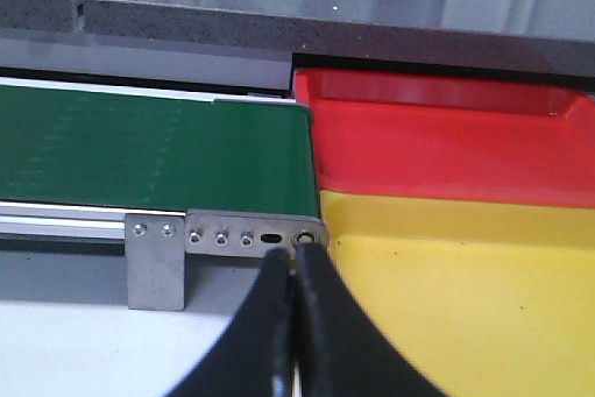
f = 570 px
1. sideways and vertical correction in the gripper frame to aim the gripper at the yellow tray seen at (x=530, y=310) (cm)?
To center the yellow tray seen at (x=530, y=310) on the tool axis, the gripper moves 14.7 cm to the right and 16.3 cm down.
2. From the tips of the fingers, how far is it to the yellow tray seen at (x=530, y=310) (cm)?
Around 30.3 cm to the yellow tray seen at (x=530, y=310).
